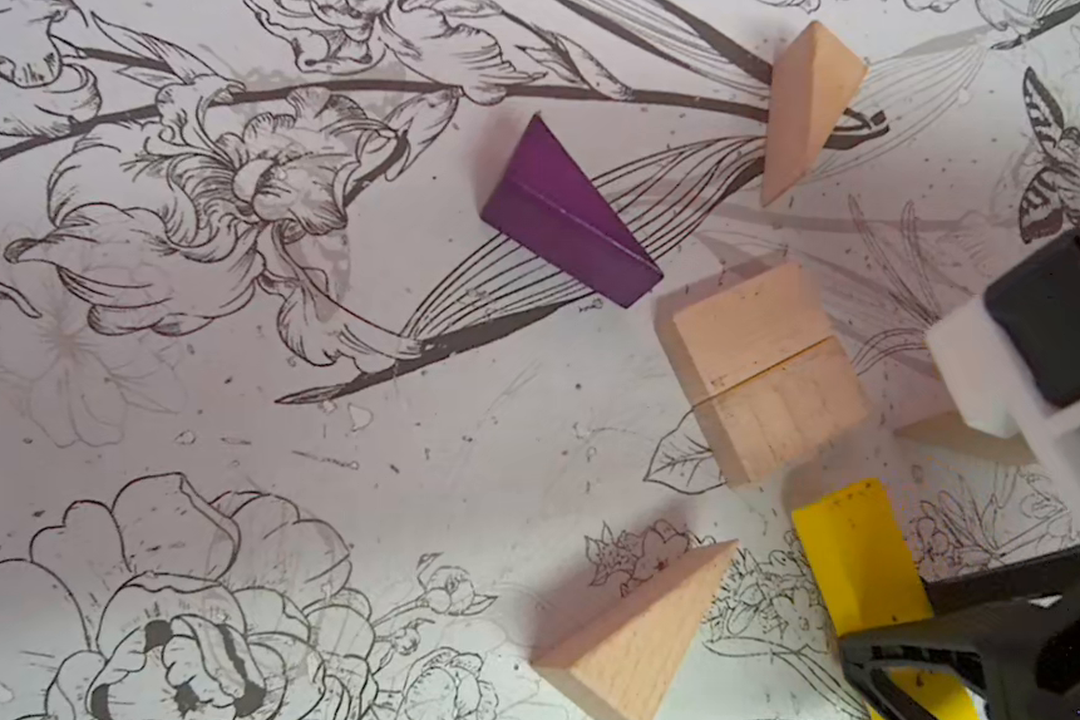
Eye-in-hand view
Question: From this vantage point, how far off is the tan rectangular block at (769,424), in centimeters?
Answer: approximately 28.4 cm

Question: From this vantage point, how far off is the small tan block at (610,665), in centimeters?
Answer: approximately 22.6 cm

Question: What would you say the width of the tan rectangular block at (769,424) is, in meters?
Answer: approximately 0.030 m

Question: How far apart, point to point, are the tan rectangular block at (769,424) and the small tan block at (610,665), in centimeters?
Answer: approximately 9.9 cm

